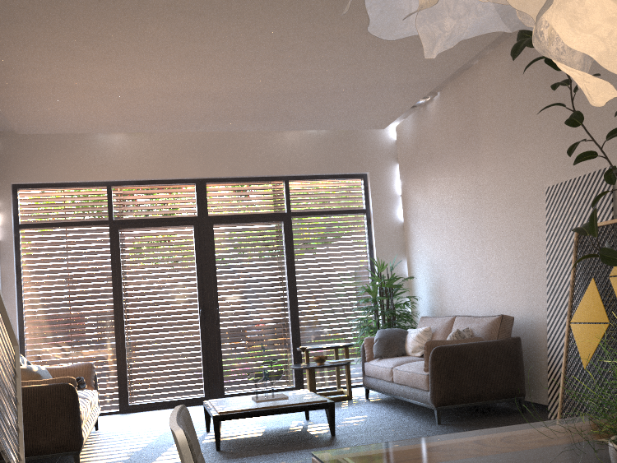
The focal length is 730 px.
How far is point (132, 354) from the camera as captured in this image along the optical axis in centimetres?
925

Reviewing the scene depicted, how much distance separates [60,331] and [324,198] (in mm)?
3797

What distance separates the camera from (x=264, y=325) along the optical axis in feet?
31.6

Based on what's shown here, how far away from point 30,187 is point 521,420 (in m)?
6.42

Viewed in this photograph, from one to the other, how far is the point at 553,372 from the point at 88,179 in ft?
19.8

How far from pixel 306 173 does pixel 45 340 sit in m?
3.91

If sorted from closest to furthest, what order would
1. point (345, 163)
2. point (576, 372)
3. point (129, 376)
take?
1. point (576, 372)
2. point (129, 376)
3. point (345, 163)

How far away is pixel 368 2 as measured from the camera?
159 centimetres

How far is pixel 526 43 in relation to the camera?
14.6ft

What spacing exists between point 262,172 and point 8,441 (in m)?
6.39

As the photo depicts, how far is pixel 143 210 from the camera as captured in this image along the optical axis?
31.1 feet

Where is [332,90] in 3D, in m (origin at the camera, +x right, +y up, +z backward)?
(0.26, 1.51, -7.88)

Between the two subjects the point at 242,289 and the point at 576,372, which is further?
the point at 242,289

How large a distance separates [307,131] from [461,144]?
8.23 ft

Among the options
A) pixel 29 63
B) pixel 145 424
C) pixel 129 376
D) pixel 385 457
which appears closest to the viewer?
pixel 385 457

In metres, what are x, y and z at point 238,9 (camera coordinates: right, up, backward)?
(-0.53, 1.69, -5.63)

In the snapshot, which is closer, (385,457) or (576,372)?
(385,457)

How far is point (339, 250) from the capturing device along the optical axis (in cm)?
998

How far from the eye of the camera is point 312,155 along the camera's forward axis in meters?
9.88

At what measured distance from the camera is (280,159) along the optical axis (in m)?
9.77

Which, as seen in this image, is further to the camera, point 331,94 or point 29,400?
point 331,94

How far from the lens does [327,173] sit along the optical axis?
9.89 m

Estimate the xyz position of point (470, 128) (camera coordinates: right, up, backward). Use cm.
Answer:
(176, 111, -785)
